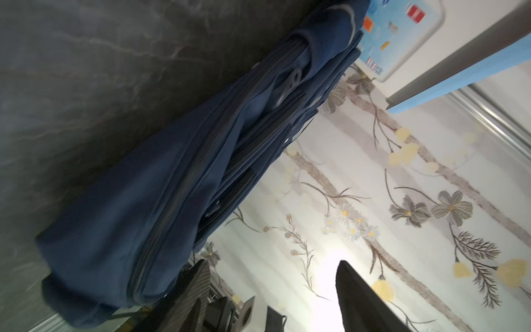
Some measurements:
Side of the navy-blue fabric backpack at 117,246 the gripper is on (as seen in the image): right
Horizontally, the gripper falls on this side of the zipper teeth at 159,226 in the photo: right
